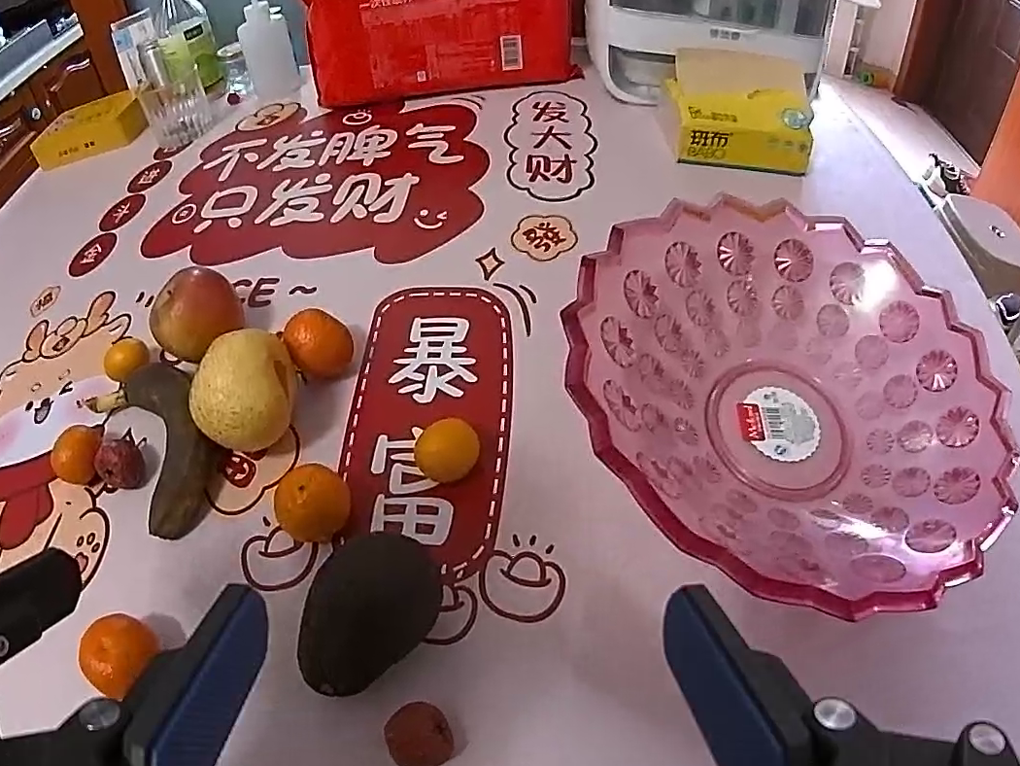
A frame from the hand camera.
By true physical size, the smaller of the avocado at (365, 612) and the small red lychee at (421, 733) is the small red lychee.
If the robot picked up the avocado at (365, 612), it would carry it to the empty pink bowl at (784, 401) by moving it to the right in the frame.
Horizontal move in the image needed to bring the empty pink bowl at (784, 401) to the small red lychee at (421, 733): left.
Along the image's vertical axis, the empty pink bowl at (784, 401) is displaced from the avocado at (365, 612) in this direction: up.
Looking at the image, the small red lychee at (421, 733) is positioned relative to the avocado at (365, 612) in this vertical direction: down.
